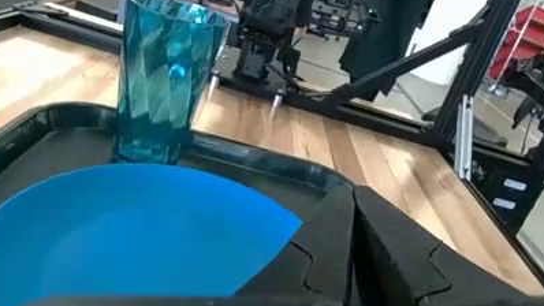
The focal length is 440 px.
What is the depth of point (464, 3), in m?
4.344
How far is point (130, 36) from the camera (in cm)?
39.4
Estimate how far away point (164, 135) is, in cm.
43.3
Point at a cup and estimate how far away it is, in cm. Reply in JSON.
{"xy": [172, 30], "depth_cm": 38.8}
